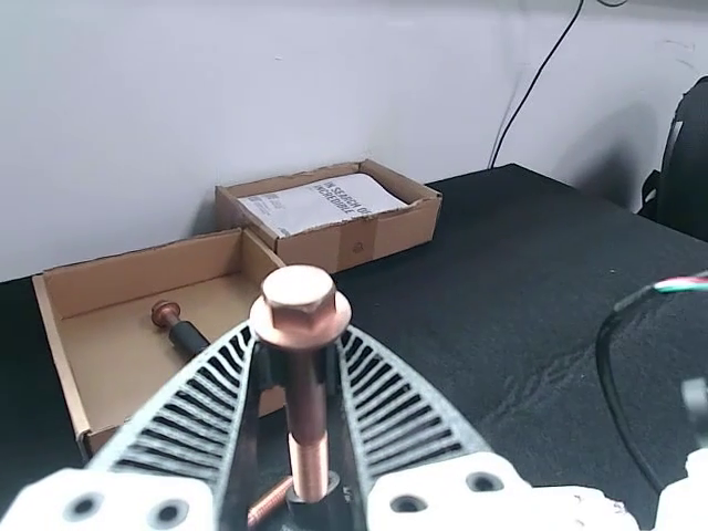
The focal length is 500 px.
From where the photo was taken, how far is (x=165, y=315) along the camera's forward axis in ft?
1.212

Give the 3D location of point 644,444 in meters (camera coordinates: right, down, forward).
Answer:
(0.215, 0.133, 0.361)

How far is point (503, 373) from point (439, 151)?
1.142 feet

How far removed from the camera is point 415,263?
0.546 metres

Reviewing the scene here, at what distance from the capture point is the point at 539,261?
0.606 m

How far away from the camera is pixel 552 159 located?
2.711ft

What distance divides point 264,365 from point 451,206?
612 millimetres

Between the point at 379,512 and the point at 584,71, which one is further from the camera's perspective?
the point at 584,71

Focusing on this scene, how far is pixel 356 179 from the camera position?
60.1cm

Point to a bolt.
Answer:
(300,304)

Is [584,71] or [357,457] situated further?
[584,71]

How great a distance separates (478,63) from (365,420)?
61.9cm

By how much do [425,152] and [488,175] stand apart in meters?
0.185

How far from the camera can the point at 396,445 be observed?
8.8 centimetres

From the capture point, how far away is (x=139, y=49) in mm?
384

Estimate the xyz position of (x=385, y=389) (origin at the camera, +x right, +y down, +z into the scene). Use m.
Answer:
(0.008, 0.026, 0.099)

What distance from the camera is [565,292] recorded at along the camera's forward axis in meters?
0.549

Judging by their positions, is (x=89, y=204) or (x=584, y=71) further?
(x=584, y=71)
